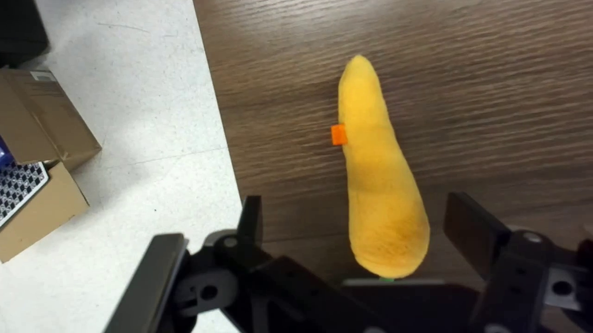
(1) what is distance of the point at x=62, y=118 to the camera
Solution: 97.8 cm
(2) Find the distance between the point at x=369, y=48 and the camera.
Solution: 18.8 cm
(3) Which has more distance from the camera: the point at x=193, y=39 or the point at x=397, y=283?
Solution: The point at x=193, y=39
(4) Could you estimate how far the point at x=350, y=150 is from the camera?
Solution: 17.2 cm
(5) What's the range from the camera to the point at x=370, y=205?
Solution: 16.0 cm
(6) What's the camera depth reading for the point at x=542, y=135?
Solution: 18.1 cm
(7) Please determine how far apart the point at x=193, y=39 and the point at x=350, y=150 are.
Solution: 86.7 cm
